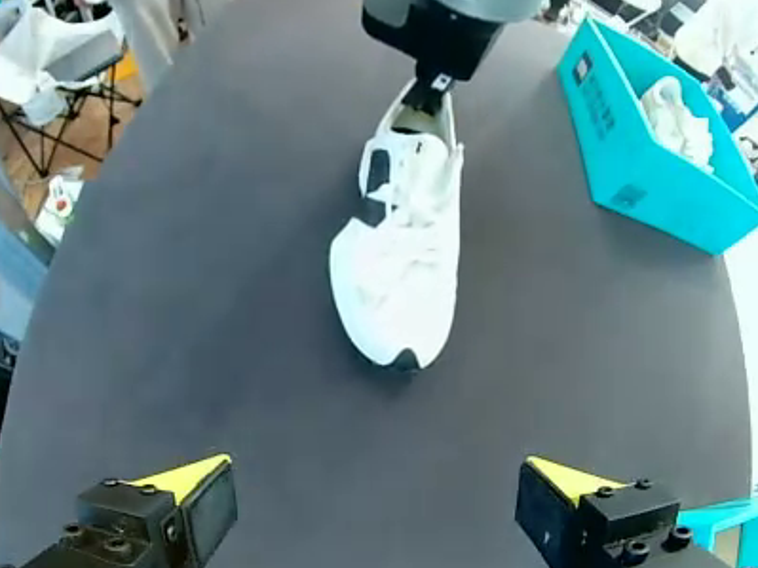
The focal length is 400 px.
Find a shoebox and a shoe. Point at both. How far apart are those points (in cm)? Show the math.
Shoebox: pixel (641, 179), depth ≈ 41.5 cm
Shoe: pixel (396, 255), depth ≈ 32.5 cm
Offset in the image plane ≈ 35.0 cm
Depth offset = 41.5 - 32.5 = 9.0 cm
Distance = √(offset in the image plane² + depth offset²) = √(35.0² + 9.0²) = 36.1 cm
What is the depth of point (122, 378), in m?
0.312
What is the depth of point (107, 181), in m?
0.381
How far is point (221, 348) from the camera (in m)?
0.339
